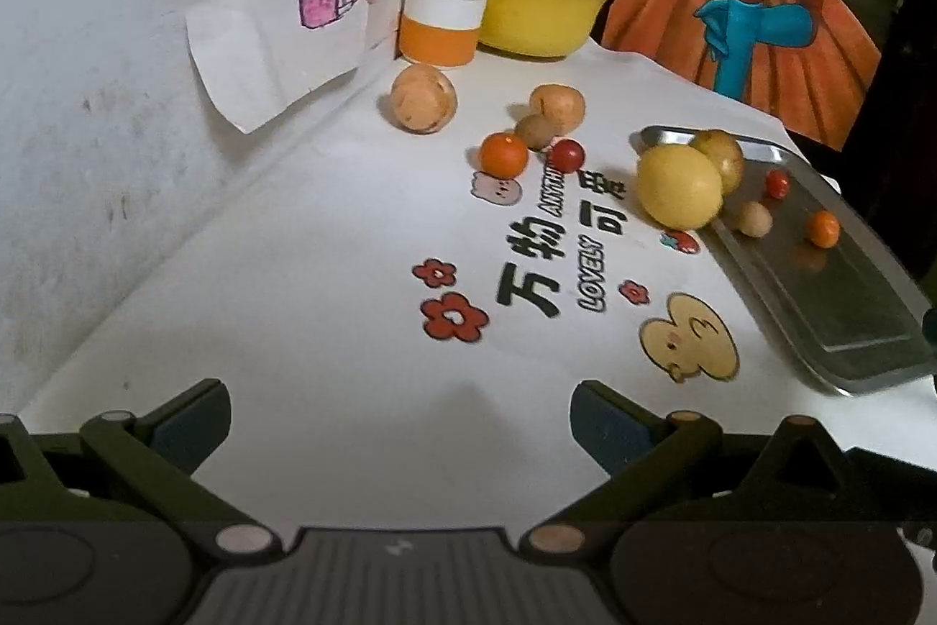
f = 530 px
Would a gripper nudging the steel tray at pixel x=848, y=309 straight to the image's vertical midline push it right or left?
1. right 2. left
Answer: 2
If the steel tray at pixel x=848, y=309 had to be moved to sit on the centre marker, should it go left or right?
1. right 2. left
Answer: 2
